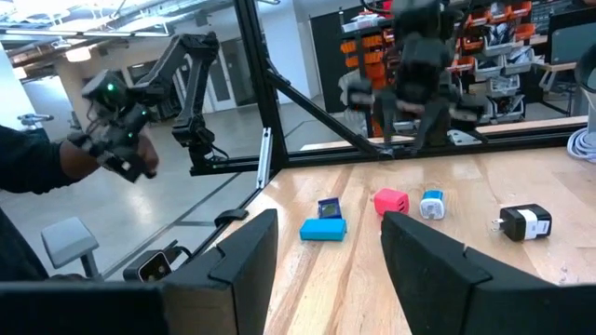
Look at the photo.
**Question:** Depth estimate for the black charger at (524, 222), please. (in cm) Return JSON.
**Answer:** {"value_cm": 33.0}

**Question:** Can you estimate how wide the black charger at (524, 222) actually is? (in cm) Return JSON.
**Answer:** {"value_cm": 3.7}

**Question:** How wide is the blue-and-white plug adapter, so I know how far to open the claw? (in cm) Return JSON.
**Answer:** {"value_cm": 3.0}

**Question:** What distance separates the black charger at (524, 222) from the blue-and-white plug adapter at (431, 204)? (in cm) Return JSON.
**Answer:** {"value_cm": 10.6}

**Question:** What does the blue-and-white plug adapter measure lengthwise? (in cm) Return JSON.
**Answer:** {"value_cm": 4.1}

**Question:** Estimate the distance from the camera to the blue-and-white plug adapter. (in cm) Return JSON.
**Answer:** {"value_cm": 40.9}

